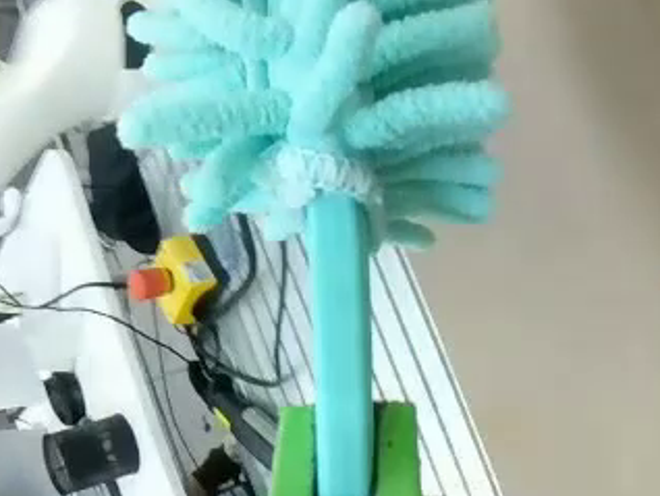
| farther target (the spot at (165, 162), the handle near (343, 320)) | spot at (165, 162) |
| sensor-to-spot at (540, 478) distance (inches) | 15 |
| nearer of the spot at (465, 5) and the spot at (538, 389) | spot at (465, 5) |
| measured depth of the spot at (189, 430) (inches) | 34 |
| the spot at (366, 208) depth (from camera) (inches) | 5 |
